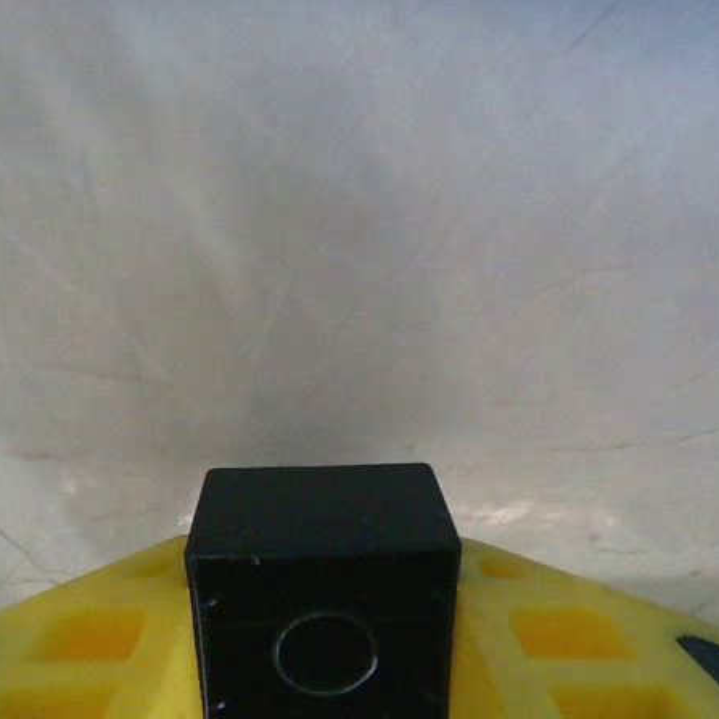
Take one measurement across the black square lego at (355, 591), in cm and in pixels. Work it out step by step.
True size: about 3.2 cm
Edge pixels: (190, 591), (456, 591)
Size in pixels = 456 - 190 = 266 px
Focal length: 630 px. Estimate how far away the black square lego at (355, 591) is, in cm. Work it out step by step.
Distance from the camera = focal length * true size / size in pixels = 630 * 3.2 / 266 = 7.6 cm
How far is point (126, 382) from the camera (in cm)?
10.7
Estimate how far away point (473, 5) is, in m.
0.096
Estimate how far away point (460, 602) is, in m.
0.076
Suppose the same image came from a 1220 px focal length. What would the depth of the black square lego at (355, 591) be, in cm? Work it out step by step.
Distance from the camera = focal length * true size / size in pixels = 1220 * 3.2 / 266 = 14.7 cm
